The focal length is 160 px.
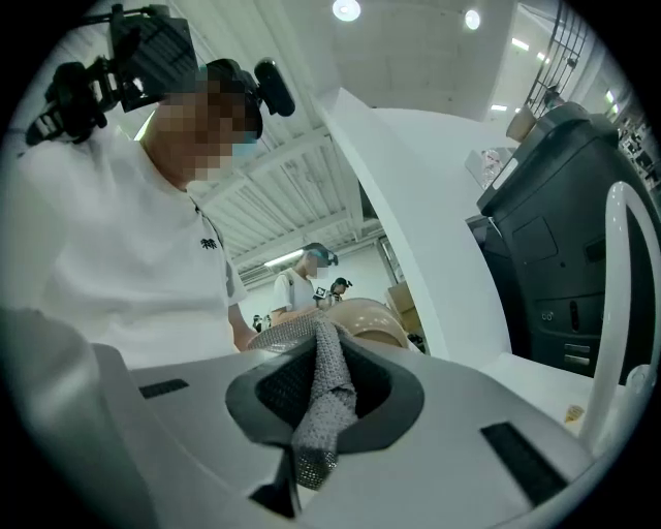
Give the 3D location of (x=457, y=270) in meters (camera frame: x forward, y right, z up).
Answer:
(0.415, 0.402, -0.031)

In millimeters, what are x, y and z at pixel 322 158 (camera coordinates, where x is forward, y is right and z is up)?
(1823, -95, 1325)

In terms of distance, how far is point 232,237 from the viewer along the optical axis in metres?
2.762

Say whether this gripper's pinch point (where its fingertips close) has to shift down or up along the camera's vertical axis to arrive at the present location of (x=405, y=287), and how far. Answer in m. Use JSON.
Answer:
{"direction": "down", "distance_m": 0.220}

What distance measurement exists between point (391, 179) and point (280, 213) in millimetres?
2381

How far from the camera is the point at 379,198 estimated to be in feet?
1.975

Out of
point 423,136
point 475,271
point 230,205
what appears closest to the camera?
point 475,271

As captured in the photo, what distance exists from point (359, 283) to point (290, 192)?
7.770ft

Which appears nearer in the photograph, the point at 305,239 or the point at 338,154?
the point at 338,154

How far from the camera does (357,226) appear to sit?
3.303m

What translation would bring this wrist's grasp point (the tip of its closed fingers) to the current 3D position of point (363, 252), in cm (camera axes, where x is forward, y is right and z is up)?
(350.6, 78.0, 23.4)

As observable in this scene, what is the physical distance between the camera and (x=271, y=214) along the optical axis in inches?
100.21

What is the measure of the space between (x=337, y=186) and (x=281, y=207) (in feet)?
3.206

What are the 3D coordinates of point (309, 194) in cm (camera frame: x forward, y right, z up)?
(239.2, -33.4, 105.6)

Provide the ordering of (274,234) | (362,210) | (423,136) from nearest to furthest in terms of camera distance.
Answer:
(423,136)
(362,210)
(274,234)

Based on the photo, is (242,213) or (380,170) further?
(242,213)

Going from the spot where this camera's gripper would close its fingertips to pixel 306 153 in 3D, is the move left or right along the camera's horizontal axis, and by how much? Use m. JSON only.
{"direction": "left", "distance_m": 0.285}

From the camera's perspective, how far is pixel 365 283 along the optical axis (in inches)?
135.59

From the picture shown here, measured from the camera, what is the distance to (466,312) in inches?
14.85

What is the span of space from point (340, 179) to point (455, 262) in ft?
7.346

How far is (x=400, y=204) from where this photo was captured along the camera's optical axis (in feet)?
1.692

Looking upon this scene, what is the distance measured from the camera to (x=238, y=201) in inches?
80.50

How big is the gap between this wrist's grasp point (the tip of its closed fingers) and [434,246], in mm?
498

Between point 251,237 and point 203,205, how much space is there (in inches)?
51.86

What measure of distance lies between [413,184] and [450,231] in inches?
8.86

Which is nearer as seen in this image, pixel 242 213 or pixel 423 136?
pixel 423 136

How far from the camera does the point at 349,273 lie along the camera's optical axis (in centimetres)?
360.1
